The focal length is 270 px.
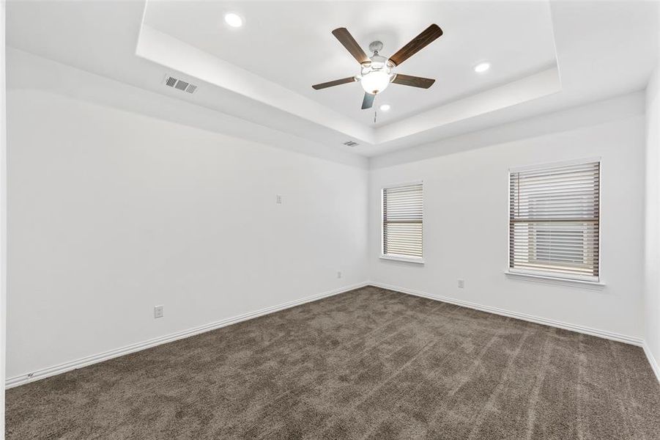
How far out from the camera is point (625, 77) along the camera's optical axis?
2.59 m

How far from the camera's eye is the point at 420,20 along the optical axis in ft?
7.41

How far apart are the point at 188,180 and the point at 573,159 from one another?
15.2 feet

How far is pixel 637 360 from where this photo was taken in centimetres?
252

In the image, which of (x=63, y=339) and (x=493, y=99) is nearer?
(x=63, y=339)

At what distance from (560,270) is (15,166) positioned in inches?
225

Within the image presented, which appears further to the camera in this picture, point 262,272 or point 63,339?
point 262,272

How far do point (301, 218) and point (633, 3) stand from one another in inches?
150

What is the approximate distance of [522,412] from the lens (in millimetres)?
1835

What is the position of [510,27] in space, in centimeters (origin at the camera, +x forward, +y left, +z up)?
(231, -156, 166)

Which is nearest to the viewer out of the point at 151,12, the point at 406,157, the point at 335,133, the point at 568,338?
the point at 151,12

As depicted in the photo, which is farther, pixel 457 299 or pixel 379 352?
pixel 457 299

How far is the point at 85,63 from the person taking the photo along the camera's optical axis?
2.39 meters

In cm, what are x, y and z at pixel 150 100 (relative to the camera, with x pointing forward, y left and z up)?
(287, 193, 128)

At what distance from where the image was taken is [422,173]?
15.5 ft

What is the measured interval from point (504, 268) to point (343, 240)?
2585 millimetres

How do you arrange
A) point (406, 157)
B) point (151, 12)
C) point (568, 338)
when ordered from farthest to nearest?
point (406, 157)
point (568, 338)
point (151, 12)

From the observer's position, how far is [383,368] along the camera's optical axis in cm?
239

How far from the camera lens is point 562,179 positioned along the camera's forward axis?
3.37 metres

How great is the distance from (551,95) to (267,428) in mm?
4129

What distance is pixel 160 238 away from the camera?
9.61 feet

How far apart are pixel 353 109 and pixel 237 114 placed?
5.43 ft

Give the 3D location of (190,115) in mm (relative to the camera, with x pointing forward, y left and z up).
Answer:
(3156, 1647, 1235)
